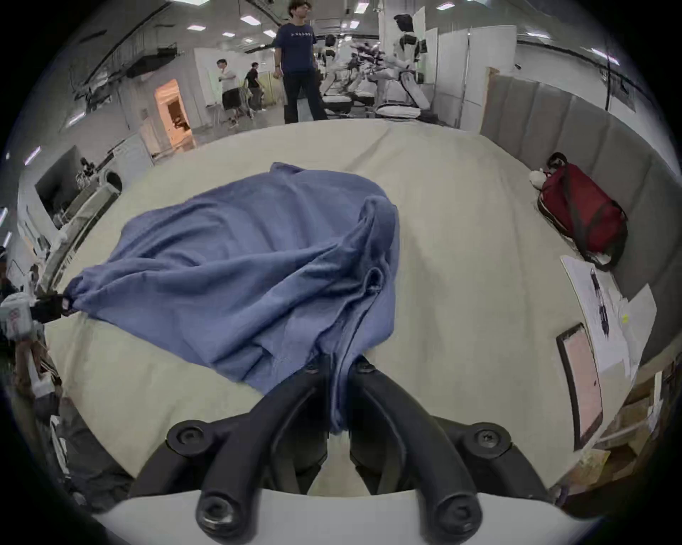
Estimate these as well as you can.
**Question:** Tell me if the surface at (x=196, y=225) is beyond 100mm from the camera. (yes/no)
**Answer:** Yes

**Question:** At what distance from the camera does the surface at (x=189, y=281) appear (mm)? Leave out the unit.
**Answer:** 167

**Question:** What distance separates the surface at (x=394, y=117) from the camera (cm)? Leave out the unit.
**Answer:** 167.7

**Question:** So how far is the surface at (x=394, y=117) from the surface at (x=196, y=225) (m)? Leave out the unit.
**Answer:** 2.267

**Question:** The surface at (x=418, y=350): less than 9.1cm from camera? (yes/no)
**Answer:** No

